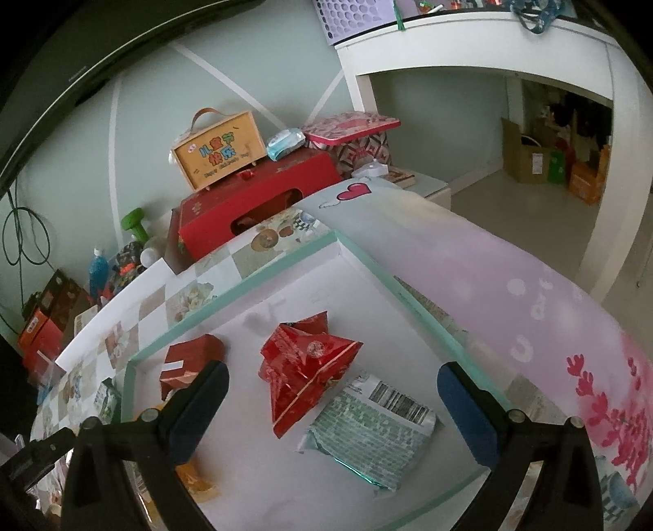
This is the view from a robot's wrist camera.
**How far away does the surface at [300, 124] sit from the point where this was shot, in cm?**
61.1

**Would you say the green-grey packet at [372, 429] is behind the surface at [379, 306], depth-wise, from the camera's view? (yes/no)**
no

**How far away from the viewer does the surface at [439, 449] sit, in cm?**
11.8

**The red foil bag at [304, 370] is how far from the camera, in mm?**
131

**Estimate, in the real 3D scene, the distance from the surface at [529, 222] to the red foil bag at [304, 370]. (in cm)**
119.6

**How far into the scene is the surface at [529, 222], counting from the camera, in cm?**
83.7

